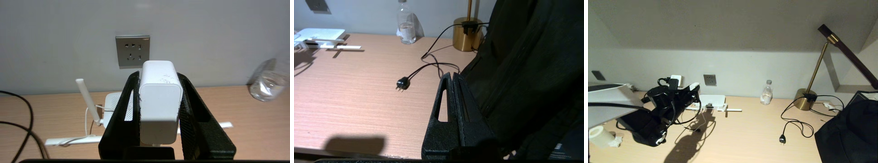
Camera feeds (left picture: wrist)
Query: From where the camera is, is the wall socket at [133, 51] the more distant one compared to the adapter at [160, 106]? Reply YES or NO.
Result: YES
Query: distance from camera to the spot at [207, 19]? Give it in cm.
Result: 35.3 cm
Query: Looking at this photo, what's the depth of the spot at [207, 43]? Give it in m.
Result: 0.391 m
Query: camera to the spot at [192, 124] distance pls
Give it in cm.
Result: 7.4 cm
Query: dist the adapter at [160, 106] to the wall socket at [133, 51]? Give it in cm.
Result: 30.1 cm
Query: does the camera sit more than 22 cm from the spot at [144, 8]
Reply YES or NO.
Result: YES
